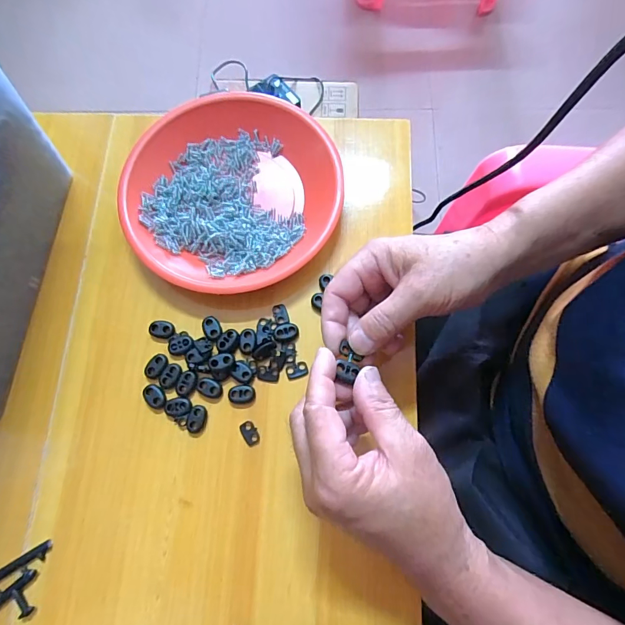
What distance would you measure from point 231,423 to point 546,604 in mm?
233

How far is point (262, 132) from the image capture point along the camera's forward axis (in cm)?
38.3

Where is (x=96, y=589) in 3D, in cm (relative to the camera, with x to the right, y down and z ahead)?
(-15.9, 20.4, 29.8)

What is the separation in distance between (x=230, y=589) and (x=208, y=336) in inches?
7.44

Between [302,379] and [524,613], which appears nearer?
[524,613]

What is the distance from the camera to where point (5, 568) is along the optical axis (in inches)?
11.81

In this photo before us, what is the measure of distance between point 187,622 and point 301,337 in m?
0.223

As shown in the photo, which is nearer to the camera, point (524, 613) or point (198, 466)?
point (524, 613)

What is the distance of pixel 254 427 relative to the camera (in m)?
0.324

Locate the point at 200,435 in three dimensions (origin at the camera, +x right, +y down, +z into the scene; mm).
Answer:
(-90, 98, 324)

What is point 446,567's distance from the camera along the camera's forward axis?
219mm

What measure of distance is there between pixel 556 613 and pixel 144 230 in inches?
15.55

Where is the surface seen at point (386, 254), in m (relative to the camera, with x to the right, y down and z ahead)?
(0.051, -0.040, 0.276)

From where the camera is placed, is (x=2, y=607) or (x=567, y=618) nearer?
(x=567, y=618)

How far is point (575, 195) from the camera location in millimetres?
280

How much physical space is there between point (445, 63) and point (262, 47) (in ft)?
1.735

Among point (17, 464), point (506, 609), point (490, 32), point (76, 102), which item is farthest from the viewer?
point (76, 102)

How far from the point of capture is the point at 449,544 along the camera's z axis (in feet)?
0.724

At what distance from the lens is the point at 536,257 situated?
0.943 feet

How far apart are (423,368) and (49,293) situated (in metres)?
0.363

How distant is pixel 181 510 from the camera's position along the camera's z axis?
1.016 feet

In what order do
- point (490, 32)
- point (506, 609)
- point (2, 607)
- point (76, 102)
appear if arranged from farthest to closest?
point (76, 102) > point (490, 32) > point (2, 607) > point (506, 609)

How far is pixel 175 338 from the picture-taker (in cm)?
34.0
